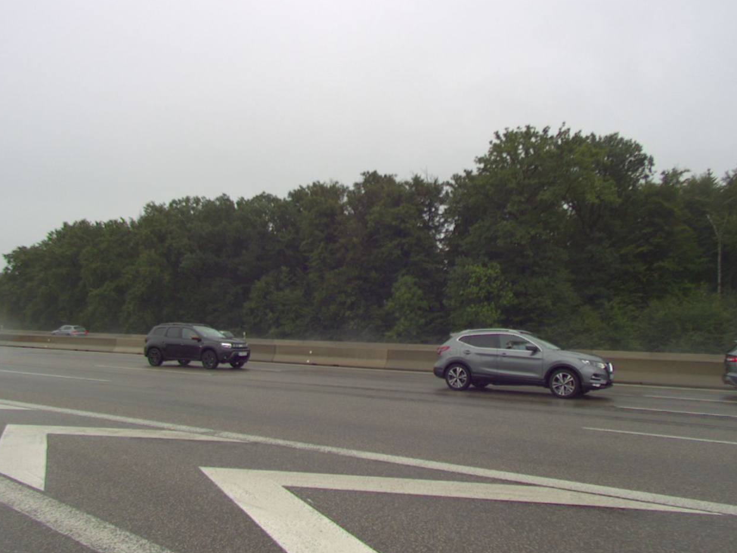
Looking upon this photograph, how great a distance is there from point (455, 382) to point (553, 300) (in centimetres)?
5170

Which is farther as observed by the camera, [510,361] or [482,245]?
[482,245]

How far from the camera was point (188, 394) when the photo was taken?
12924 millimetres

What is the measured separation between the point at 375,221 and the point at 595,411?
6152 centimetres

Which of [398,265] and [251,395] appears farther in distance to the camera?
[398,265]

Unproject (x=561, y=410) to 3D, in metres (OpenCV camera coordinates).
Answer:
(3.70, 2.51, 11.43)

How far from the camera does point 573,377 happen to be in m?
14.0

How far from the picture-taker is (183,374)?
63.0ft

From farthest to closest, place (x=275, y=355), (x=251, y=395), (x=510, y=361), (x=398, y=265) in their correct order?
(x=398, y=265)
(x=275, y=355)
(x=510, y=361)
(x=251, y=395)

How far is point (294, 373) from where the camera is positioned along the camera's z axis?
21.1 m

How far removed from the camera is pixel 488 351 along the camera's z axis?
14.8 meters

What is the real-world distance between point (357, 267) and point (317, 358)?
49.6m

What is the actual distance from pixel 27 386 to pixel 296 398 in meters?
6.75

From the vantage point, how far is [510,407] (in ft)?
38.6

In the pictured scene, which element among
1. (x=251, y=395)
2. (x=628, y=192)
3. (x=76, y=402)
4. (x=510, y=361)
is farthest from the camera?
(x=628, y=192)

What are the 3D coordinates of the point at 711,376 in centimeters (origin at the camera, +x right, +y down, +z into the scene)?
(877, 250, 1545)

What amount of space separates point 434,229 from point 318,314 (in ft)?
61.6

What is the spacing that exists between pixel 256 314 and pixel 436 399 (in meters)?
67.5

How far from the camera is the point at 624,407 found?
40.8 ft

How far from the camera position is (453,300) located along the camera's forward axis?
2878 inches

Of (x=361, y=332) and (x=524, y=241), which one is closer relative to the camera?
(x=524, y=241)

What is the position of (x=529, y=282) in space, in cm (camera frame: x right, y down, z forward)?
(1742, 68, 6526)

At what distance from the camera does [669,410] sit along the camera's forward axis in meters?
11.8
